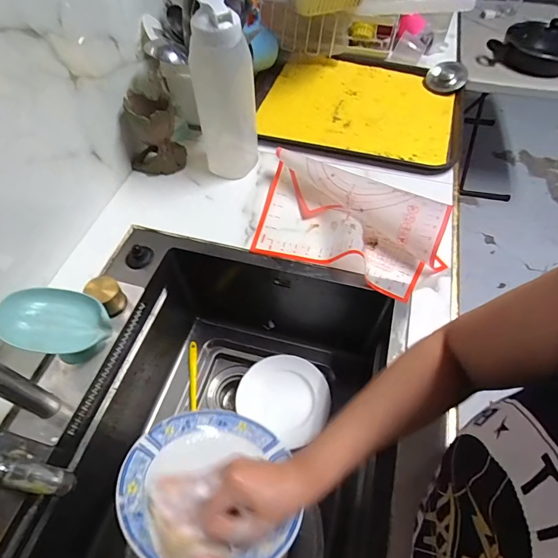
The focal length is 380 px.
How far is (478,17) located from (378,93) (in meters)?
1.250

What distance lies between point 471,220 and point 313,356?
1.469 meters

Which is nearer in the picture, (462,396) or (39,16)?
(462,396)

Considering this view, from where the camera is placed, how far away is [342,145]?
75.0 cm

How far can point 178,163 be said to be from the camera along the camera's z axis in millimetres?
701

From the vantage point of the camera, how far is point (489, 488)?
0.809 feet

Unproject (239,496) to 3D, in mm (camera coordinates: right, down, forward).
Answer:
(-36, 197, 342)

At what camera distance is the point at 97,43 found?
561mm

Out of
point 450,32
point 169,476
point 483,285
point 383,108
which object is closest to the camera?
point 169,476

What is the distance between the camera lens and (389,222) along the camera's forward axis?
0.588 m

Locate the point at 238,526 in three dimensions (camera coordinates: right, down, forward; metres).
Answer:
(-0.037, 0.226, 0.346)

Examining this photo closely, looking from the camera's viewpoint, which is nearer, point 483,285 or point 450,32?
point 450,32

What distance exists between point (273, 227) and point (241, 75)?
234 mm

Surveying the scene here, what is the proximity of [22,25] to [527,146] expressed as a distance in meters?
2.529

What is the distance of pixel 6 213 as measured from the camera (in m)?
0.577

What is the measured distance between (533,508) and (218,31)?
0.587 meters

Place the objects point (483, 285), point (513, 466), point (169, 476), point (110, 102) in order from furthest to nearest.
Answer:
point (483, 285) > point (110, 102) > point (169, 476) > point (513, 466)

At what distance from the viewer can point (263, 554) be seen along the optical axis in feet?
1.139

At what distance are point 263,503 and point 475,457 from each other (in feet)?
0.617

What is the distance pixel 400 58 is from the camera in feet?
2.963

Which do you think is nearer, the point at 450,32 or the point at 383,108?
the point at 383,108

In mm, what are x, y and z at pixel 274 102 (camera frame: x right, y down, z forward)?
(-10, -371, 795)

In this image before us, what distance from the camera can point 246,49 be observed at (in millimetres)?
552
